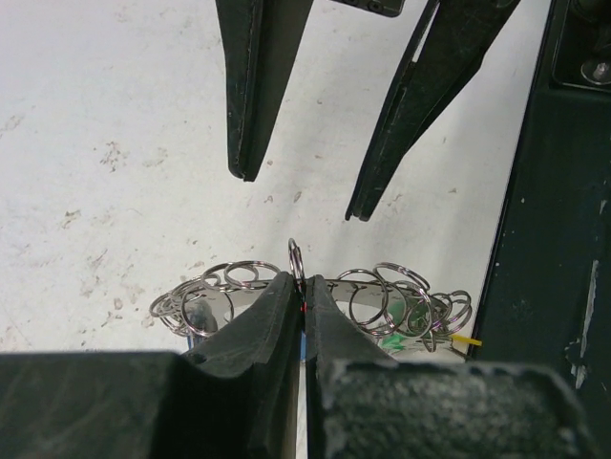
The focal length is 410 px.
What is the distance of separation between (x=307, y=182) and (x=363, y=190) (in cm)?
21.7

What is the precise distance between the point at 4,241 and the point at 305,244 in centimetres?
27.9

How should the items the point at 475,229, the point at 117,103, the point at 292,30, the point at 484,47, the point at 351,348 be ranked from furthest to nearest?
the point at 117,103 > the point at 475,229 > the point at 292,30 > the point at 484,47 > the point at 351,348

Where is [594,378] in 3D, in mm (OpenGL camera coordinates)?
(180, -92, -248)

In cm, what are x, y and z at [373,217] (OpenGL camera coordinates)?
(5.4, 0.9, -32.6)

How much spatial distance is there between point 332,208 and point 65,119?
1.015 ft

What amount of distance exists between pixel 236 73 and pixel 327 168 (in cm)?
23.3

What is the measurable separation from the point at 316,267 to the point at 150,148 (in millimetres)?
206

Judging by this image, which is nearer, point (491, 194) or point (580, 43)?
point (491, 194)

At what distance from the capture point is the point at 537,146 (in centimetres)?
32.7

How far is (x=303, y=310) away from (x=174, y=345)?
0.208 meters

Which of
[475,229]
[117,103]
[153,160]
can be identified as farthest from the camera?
[117,103]

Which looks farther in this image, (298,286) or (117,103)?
(117,103)

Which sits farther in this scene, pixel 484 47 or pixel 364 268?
pixel 364 268

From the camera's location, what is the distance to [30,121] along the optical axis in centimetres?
44.6

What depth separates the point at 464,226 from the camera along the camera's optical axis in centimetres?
30.9

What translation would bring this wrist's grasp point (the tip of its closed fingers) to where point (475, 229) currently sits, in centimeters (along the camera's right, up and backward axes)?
(12.9, 1.9, -15.8)

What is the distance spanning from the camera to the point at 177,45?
461 mm

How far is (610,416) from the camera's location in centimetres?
23.7

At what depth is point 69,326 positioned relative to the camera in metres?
0.329

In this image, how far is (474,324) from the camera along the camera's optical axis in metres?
0.277

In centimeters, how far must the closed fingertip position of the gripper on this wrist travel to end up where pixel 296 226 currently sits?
18.6

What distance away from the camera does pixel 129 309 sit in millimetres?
326

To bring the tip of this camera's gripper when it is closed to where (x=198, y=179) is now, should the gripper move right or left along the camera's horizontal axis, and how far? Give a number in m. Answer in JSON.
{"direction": "left", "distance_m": 0.095}

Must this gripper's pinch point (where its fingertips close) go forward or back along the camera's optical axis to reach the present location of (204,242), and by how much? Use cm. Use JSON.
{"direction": "forward", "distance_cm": 19.2}

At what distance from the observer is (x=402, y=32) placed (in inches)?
16.21

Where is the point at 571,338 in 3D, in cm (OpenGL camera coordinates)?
(17.3, -7.1, -26.1)
